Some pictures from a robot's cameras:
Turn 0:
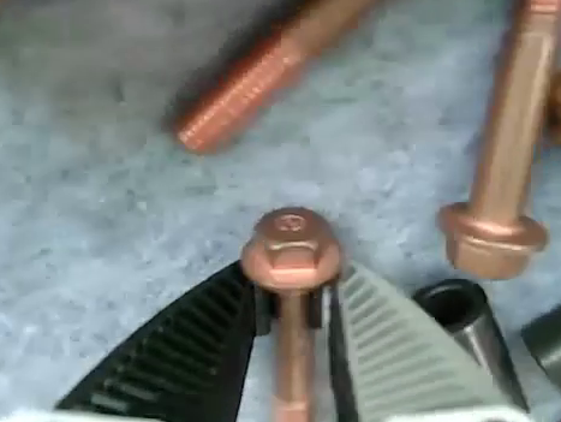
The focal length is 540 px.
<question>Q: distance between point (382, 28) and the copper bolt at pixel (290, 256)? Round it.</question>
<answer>around 5cm</answer>
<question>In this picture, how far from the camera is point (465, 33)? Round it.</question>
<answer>around 9cm</answer>
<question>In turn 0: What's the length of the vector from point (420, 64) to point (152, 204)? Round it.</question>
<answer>around 6cm</answer>
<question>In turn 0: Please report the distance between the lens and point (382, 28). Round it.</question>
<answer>around 9cm</answer>
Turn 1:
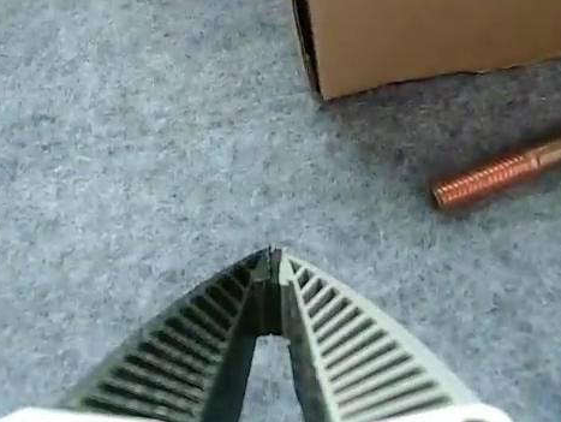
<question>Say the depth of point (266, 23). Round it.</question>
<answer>around 18cm</answer>
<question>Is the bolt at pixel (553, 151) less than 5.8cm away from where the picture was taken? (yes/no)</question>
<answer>no</answer>
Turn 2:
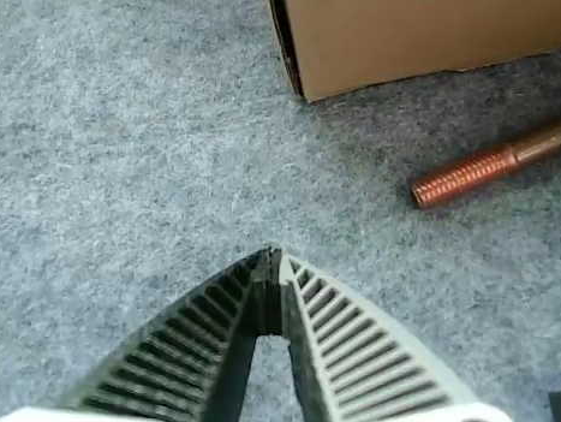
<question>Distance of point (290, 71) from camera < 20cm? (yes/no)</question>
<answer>yes</answer>
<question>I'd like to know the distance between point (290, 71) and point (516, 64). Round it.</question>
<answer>around 7cm</answer>
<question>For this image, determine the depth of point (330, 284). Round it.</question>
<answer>around 11cm</answer>
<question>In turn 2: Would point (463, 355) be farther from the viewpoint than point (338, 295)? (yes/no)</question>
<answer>yes</answer>
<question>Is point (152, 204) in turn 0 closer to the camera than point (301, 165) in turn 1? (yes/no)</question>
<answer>yes</answer>
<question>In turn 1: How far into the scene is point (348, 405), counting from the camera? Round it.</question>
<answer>around 8cm</answer>
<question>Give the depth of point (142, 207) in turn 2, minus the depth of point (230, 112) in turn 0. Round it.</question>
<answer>7cm</answer>
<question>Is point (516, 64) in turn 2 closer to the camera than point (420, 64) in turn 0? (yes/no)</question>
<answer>no</answer>
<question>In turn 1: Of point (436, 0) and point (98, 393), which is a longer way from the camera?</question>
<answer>point (436, 0)</answer>
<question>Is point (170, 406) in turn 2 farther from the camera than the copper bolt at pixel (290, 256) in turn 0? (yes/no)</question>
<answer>no</answer>
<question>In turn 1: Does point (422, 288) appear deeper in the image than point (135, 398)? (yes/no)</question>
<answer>yes</answer>
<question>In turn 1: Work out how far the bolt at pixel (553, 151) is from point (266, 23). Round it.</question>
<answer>around 10cm</answer>
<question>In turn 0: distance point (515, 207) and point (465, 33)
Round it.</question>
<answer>around 3cm</answer>
